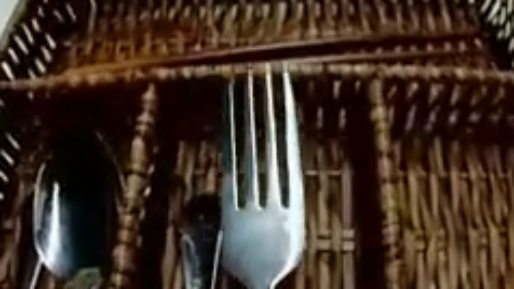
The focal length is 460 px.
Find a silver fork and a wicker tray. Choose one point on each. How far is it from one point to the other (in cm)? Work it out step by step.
Silver fork: at (266, 229), depth ≈ 13.6 cm
Wicker tray: at (467, 272), depth ≈ 16.2 cm
Difference in the image plane ≈ 8.5 cm
Depth difference = 16.2 - 13.6 = 2.6 cm
Distance = sqrt(difference in the image plane^2 + depth difference^2) = sqrt(8.5^2 + 2.6^2) = 8.9 cm
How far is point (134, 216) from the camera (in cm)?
14.7
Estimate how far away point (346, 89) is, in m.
0.165
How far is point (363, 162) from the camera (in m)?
0.173
